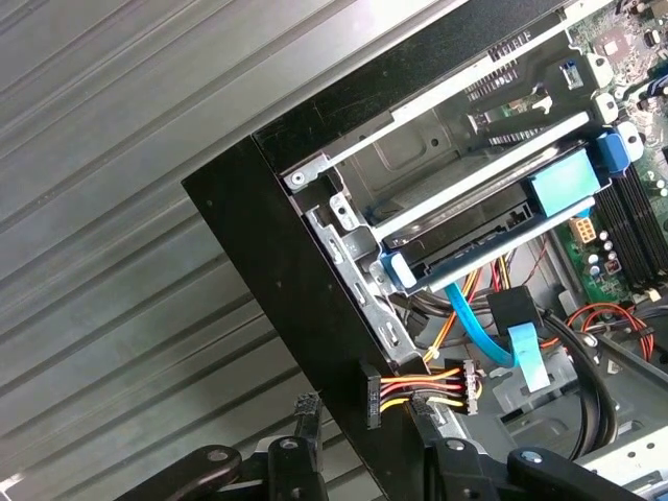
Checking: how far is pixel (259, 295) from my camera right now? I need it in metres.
0.176m.
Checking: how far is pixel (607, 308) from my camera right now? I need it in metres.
0.326m.
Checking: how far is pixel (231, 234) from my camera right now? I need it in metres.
0.171m.
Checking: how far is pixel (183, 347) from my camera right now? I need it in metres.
0.370m.
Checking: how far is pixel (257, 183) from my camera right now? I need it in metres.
0.166m.
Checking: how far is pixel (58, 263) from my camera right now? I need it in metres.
0.355m.
